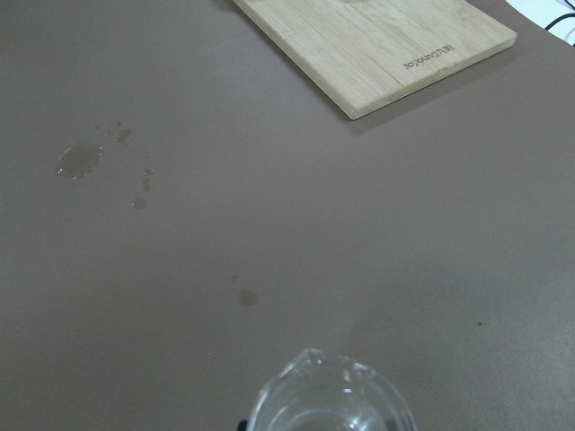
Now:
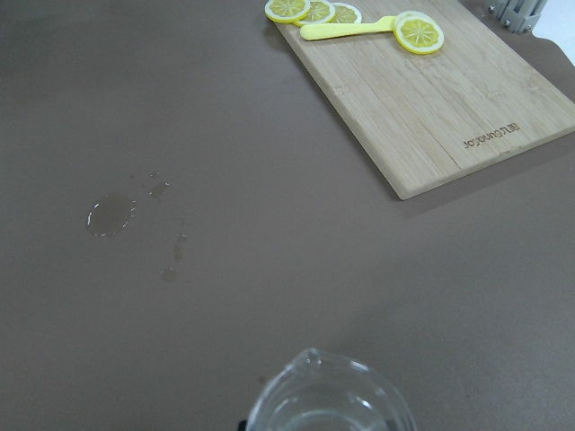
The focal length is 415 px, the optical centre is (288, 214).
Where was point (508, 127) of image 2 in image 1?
[444, 48]
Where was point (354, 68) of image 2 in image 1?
[298, 15]
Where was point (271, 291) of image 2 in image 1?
[237, 206]
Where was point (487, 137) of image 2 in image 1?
[425, 58]
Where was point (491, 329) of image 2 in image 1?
[443, 214]
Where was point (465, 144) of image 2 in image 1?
[406, 65]
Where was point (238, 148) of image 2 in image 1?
[196, 94]
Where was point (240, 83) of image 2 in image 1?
[193, 40]
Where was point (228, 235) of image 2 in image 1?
[193, 165]
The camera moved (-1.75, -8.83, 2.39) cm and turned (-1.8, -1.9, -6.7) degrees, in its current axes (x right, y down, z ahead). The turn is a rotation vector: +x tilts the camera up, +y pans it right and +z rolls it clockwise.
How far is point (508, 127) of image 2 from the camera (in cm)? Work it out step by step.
Match in image 1: (444, 48)
Lens distortion: small
With the camera's turn undone = (444, 48) rotated by (1.8, 1.9, 6.7) degrees = (482, 51)
Disparity in y = 51 − 127 = -76 px
Pixels from centre = 51 − 214 = -163 px
Depth = (focal length × move down − pixels from centre × move ahead) ÷ disparity = (415 × (-8.83) − (-163) × 2.39) ÷ (-76) = (-3664.45 − (-389.57)) ÷ (-76) = -3274.88 ÷ (-76) = 43.1 cm
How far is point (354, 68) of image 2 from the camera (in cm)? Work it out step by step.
Match in image 1: (298, 15)
Lens distortion: small
With the camera's turn undone = (298, 15) rotated by (1.8, 1.9, 6.7) degrees = (336, 2)
Disparity in y = 2 − 68 = -66 px
Pixels from centre = 2 − 214 = -212 px
Depth = (focal length × move down − pixels from centre × move ahead) ÷ disparity = (415 × (-8.83) − (-212) × 2.39) ÷ (-66) = (-3664.45 − (-506.68)) ÷ (-66) = -3157.77 ÷ (-66) = 47.8 cm
